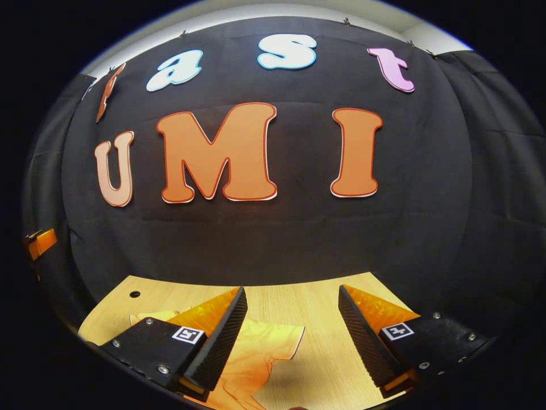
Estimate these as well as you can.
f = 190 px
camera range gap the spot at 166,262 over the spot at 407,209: 85 mm
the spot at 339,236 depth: 547 mm
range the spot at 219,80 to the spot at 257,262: 674 mm
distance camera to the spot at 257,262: 580 mm
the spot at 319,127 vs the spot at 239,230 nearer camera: the spot at 319,127
